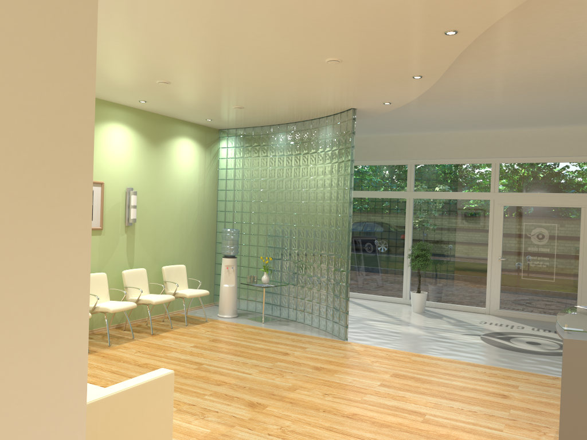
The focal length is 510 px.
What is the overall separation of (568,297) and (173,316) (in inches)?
275

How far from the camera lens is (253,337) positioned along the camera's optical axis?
24.2ft

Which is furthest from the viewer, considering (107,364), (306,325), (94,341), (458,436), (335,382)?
(306,325)

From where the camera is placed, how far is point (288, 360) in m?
6.30

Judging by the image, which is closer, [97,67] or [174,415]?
[174,415]

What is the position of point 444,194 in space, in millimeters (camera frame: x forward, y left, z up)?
(10181, -3025, 511)

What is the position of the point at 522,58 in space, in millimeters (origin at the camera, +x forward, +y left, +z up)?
(5230, -2356, 1666)

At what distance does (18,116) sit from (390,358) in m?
5.53

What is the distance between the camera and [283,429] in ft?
14.0

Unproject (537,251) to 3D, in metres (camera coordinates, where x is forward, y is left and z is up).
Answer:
(9.38, -4.50, -0.58)

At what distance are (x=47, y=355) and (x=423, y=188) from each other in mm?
9158

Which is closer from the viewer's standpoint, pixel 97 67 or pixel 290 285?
pixel 97 67

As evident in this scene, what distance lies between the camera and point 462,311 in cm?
998

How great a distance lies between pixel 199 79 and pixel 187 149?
3.04 metres

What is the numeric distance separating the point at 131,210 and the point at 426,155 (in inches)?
230

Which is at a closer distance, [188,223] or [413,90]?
[413,90]

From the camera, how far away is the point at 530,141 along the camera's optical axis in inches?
367

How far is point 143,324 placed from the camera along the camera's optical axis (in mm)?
7923

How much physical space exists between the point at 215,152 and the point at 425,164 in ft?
13.9

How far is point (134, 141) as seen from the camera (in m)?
7.83

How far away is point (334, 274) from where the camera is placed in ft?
25.2

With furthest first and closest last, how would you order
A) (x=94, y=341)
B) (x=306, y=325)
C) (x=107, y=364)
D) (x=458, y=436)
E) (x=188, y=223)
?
1. (x=188, y=223)
2. (x=306, y=325)
3. (x=94, y=341)
4. (x=107, y=364)
5. (x=458, y=436)

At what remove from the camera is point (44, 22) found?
2053mm
